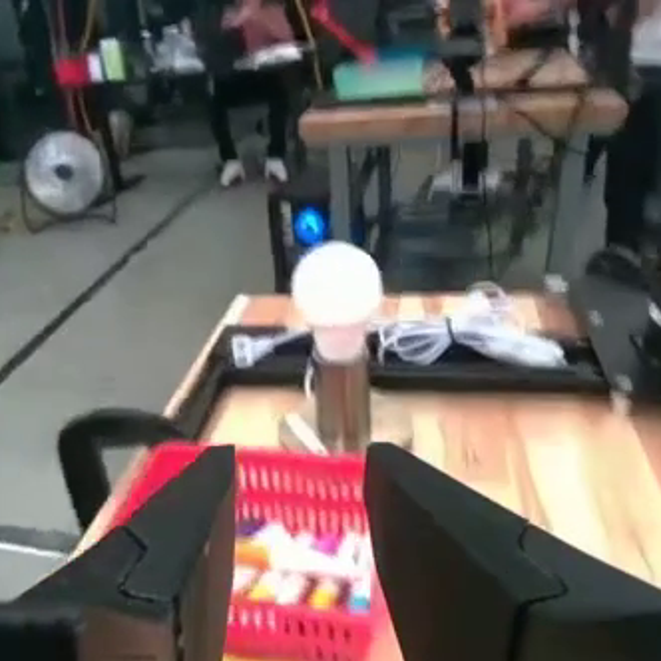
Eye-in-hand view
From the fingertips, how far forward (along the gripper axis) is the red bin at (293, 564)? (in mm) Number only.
203
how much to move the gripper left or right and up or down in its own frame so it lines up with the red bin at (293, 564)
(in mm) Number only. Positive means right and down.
(15, 172)
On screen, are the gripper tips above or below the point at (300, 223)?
below
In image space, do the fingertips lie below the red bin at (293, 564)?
no
